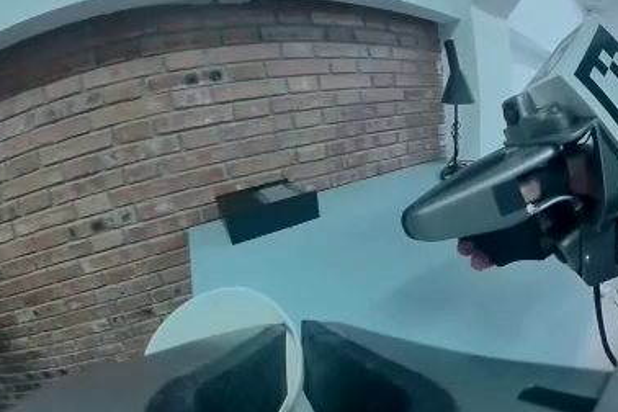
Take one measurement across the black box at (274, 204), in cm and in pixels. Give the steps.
Real size ≈ 24.1 cm
Edge pixels: (223, 221), (312, 193)
Size in the image = √((312 − 223)² + (221 − 193)²) = 93 px
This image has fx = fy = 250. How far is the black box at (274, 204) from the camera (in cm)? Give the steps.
Depth = focal length × real size / size in the image = 250 × 24.1 / 93 = 64.8 cm
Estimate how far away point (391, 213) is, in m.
0.648
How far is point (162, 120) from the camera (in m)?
0.656
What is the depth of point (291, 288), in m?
0.424
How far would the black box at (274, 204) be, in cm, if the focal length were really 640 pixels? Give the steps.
Depth = focal length × real size / size in the image = 640 × 24.1 / 93 = 165.8 cm
